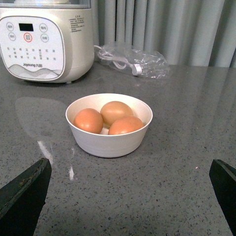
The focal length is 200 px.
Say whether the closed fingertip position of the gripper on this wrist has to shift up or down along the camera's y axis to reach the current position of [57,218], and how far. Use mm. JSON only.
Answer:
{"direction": "down", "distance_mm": 72}

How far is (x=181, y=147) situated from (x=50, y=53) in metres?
0.321

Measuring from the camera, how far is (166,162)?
256 mm

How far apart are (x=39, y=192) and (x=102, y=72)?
524 millimetres

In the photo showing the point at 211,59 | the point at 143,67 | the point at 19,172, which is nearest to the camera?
the point at 19,172

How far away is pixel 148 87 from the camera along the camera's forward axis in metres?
0.487

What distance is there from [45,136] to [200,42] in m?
0.598

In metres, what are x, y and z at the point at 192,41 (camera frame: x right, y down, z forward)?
(0.251, -0.259, 0.670)

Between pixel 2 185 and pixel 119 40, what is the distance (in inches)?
22.08

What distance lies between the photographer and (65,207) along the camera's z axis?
7.56 inches

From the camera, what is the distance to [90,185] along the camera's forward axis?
0.218m

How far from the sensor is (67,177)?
0.742ft

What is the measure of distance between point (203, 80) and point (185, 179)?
401mm

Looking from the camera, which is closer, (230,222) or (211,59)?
(230,222)

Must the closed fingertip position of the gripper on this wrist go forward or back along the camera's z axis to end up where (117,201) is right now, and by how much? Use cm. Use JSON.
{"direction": "forward", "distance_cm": 10.0}

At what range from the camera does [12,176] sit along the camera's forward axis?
0.733 feet

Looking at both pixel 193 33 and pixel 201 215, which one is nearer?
pixel 201 215

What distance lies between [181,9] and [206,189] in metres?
0.564

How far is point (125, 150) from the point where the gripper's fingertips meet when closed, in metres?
0.151

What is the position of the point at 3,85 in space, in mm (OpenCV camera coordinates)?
(-283, -80, 470)

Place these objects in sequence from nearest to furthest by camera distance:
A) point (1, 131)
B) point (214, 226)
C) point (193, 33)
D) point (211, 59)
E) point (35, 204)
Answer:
point (35, 204), point (214, 226), point (1, 131), point (193, 33), point (211, 59)

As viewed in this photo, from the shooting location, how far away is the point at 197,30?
647mm

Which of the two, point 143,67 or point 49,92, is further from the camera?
point 143,67

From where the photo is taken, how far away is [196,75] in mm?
587

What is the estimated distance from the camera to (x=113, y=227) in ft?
0.579

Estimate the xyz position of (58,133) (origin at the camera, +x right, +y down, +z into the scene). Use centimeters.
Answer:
(-9.4, 2.4, 30.3)

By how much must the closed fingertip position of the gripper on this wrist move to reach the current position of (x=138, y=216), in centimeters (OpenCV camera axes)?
(1.5, 7.1, 8.7)
